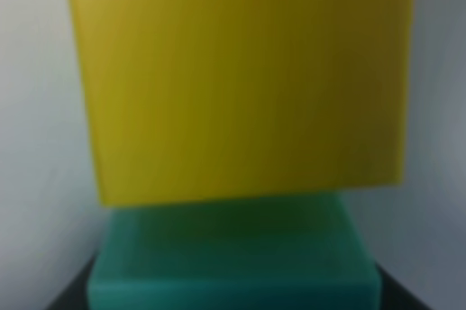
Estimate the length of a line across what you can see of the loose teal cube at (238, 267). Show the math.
True size ≈ 4.4 cm
Opposite edges: (93, 267), (375, 267)
Size in pixels = 375 - 93 = 282 px
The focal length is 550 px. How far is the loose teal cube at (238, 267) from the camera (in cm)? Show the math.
Depth = focal length × true size / size in pixels = 550 × 4.4 / 282 = 8.6 cm
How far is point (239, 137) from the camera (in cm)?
8.3
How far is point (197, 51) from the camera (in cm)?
7.8
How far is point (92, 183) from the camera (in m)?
0.116
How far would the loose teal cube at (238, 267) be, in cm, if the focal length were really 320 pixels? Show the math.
Depth = focal length × true size / size in pixels = 320 × 4.4 / 282 = 5.0 cm
